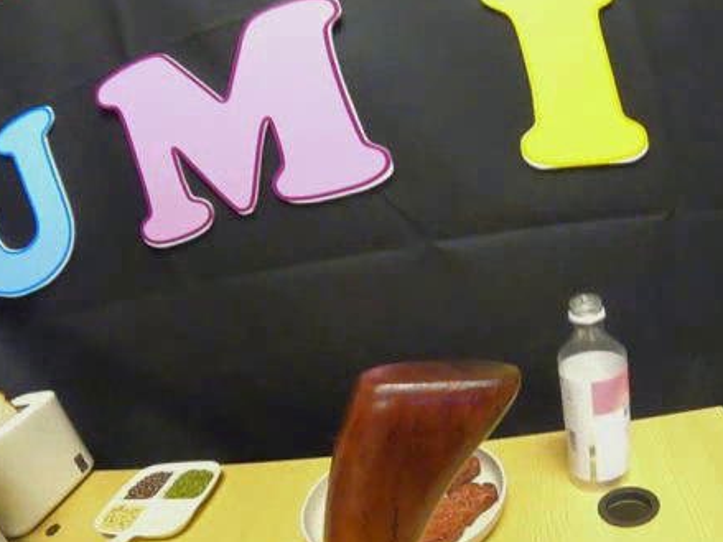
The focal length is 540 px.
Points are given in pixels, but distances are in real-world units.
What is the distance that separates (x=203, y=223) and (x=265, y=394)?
28.1cm

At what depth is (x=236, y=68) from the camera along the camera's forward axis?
2.021ft

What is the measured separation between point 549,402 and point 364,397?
61.5cm

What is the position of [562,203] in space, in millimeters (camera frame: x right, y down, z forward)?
(231, -98, 582)

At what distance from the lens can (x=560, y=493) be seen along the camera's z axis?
39.1 cm

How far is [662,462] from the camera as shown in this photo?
1.262 feet

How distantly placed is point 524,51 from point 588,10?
4.50 inches

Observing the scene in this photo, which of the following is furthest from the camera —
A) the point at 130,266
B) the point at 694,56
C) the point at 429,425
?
the point at 130,266

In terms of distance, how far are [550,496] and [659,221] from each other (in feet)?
1.287

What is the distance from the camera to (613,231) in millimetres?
576

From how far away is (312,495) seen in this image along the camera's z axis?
0.458m

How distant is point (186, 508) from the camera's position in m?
0.513

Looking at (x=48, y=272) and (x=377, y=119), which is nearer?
(x=377, y=119)

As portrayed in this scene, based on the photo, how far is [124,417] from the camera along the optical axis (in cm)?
76.1

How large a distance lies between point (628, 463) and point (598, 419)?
2.69 inches

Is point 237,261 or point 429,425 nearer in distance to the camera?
point 429,425

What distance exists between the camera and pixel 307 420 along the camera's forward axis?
2.306 feet

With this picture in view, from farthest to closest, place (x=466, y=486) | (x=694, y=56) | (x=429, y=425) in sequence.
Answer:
(x=694, y=56) > (x=466, y=486) > (x=429, y=425)

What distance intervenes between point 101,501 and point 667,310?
0.810 meters

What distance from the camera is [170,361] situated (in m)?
0.722

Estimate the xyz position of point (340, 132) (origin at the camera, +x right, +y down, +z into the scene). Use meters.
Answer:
(-0.026, -0.191, 0.614)

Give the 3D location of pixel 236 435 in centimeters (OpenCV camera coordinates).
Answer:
(-19.0, 27.2, 73.0)

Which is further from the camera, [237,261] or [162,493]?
[237,261]
